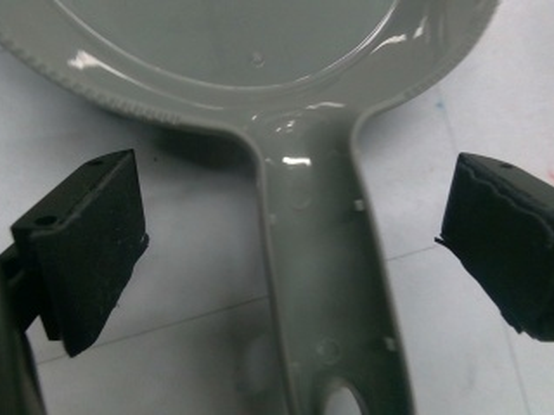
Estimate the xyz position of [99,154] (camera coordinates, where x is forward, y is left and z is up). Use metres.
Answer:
(0.114, 0.054, 0.016)

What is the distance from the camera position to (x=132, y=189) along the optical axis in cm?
8.8

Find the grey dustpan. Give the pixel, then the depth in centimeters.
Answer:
(269, 78), 10.9 centimeters

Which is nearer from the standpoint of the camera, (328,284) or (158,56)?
(328,284)

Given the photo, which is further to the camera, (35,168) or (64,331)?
(35,168)

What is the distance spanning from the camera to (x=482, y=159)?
0.293ft

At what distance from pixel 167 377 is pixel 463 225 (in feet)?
0.303

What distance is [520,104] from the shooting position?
145mm

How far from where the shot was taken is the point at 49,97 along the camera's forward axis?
0.113 m

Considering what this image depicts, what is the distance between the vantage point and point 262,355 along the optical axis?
117mm

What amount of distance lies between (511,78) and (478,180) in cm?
8.8

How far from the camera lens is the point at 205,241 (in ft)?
0.385

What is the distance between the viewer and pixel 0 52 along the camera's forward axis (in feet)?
0.366

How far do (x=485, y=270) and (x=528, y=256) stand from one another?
13 mm

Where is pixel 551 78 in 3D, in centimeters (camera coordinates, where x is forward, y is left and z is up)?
(14.9, -10.9, 5.1)

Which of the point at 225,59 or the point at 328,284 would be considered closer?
the point at 328,284

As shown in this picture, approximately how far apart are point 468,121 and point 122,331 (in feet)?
0.454

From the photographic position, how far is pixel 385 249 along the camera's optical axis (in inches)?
5.04
